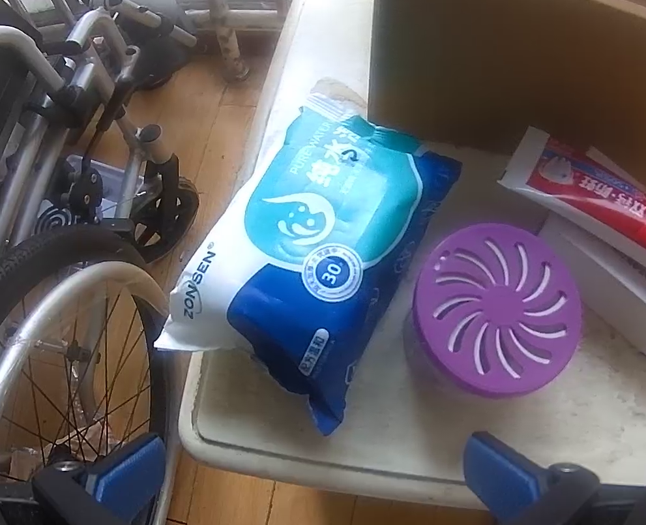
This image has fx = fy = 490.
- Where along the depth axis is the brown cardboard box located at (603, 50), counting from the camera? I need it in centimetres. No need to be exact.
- 17 cm
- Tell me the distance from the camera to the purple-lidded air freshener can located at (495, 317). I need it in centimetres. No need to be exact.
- 17 cm
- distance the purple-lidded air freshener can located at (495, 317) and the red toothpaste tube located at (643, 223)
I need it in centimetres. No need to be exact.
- 8 cm
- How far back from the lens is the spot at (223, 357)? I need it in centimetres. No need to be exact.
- 21 cm
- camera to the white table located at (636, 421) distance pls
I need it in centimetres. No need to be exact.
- 19 cm
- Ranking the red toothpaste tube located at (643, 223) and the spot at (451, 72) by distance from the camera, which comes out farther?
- the spot at (451, 72)
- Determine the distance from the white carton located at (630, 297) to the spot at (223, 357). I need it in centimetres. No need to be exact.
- 19 cm
